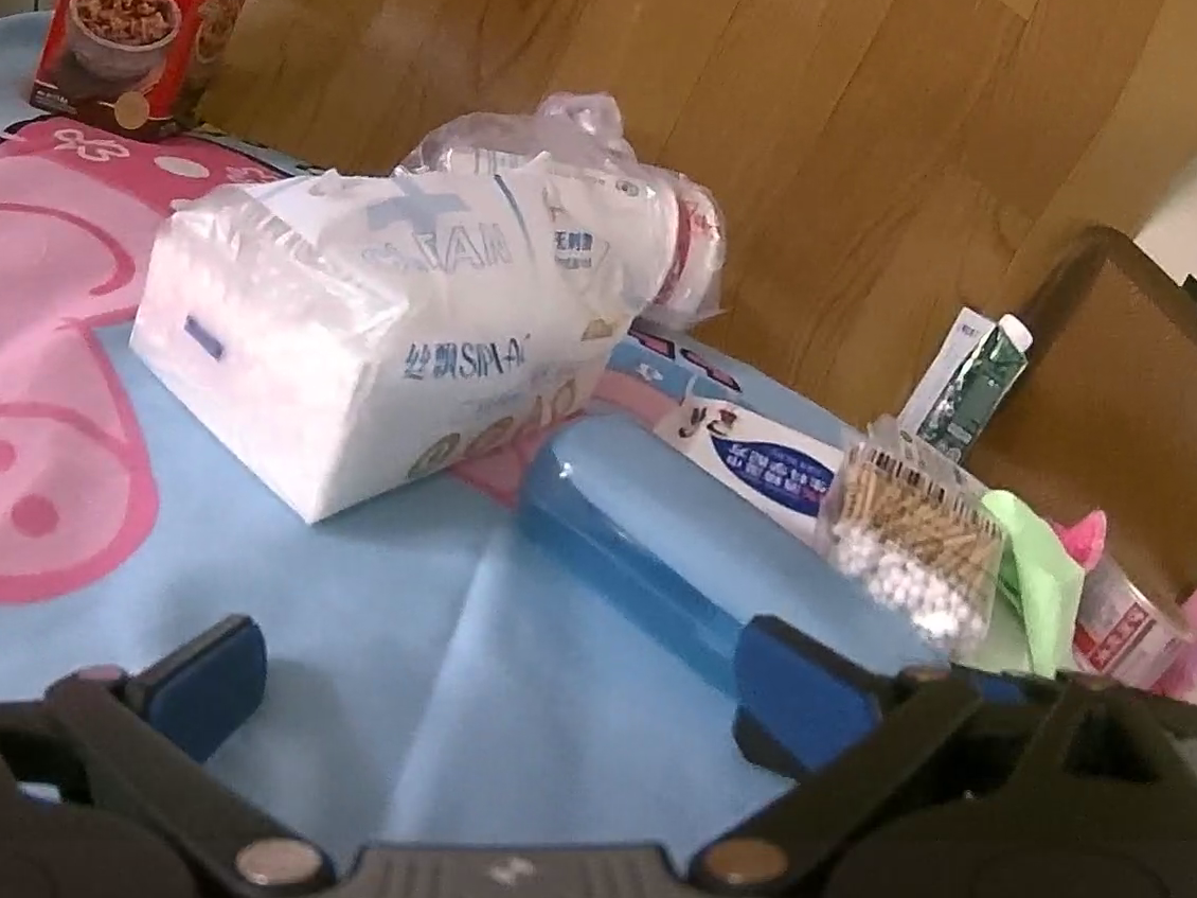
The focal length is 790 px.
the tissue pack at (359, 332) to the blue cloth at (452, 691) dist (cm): 8.0
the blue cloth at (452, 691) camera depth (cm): 16.3
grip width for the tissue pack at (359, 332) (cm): 7.8
